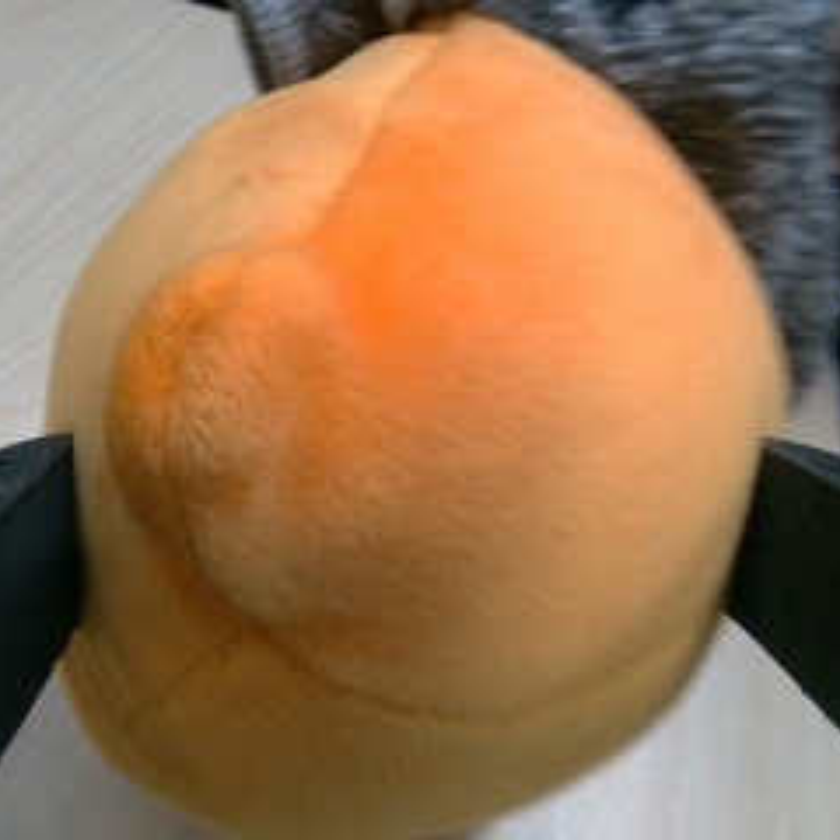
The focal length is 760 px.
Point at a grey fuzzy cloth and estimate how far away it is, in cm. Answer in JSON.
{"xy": [722, 64], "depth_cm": 11.6}
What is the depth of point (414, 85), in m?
0.083
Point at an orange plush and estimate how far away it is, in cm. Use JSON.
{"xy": [418, 376], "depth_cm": 6.9}
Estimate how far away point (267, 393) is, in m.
0.069
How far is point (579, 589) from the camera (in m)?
0.073
